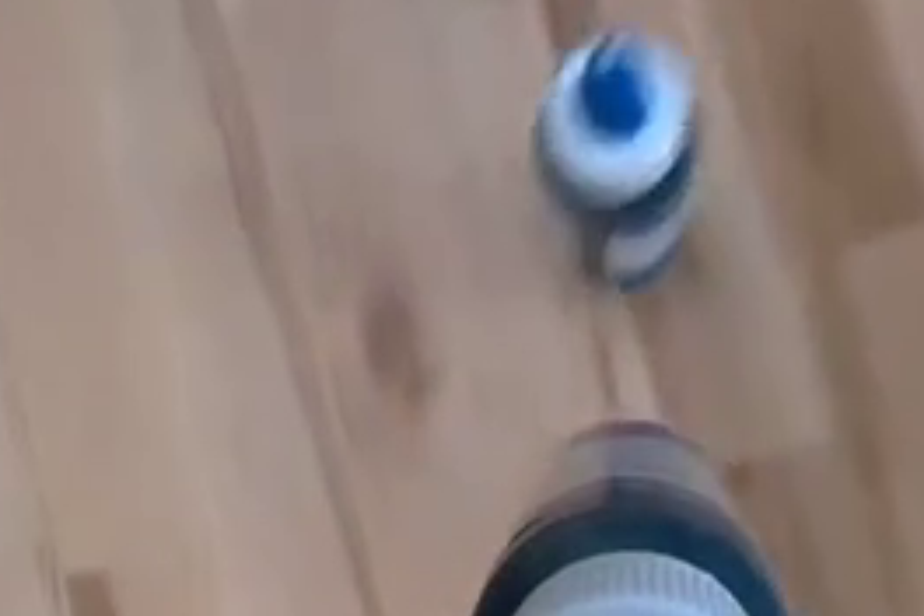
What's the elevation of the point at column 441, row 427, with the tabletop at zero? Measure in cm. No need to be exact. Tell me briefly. It's 0 centimetres up.
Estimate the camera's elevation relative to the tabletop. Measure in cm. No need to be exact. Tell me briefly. It's 31 centimetres up.
